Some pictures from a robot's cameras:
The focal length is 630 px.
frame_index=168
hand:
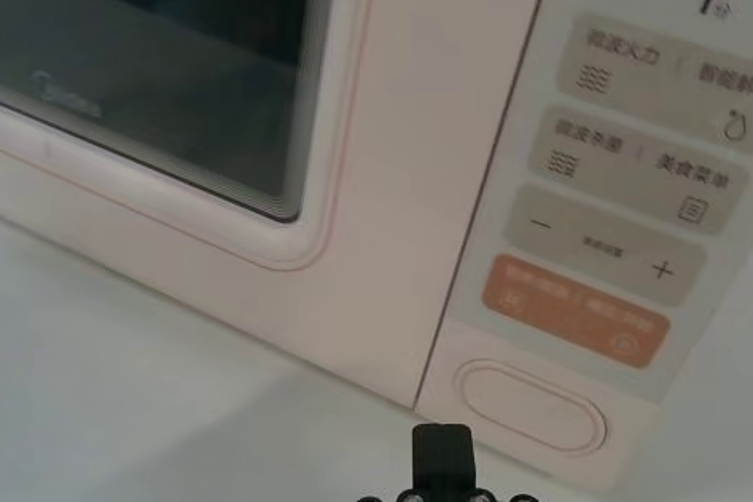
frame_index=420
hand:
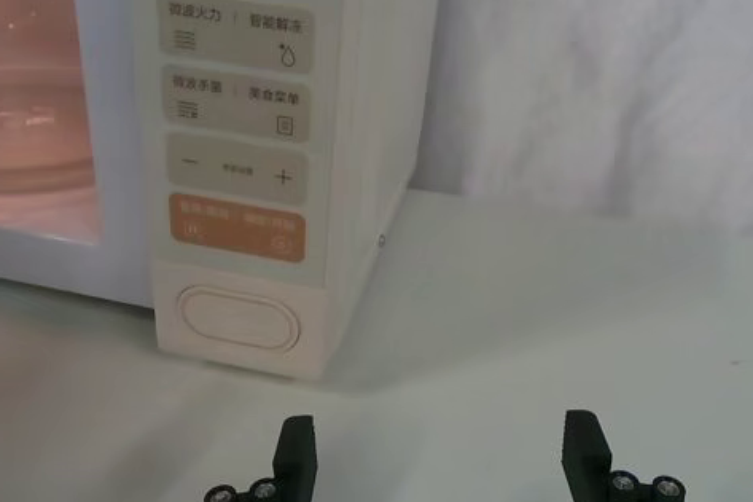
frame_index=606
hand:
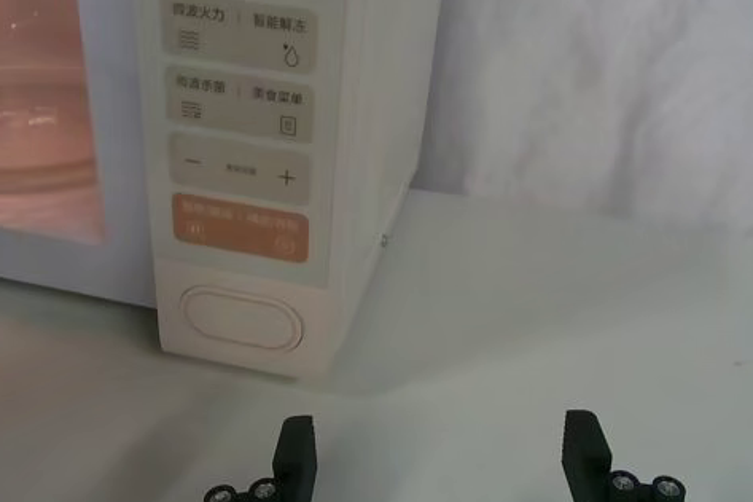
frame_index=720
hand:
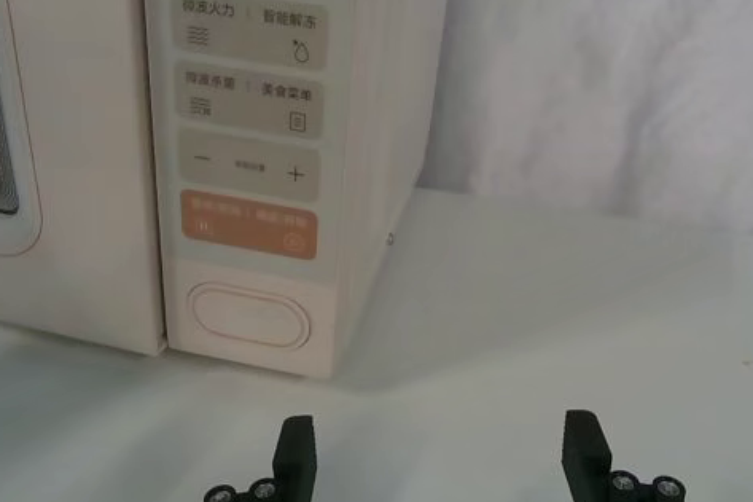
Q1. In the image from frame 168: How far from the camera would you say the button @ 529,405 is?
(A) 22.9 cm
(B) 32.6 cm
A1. (A)

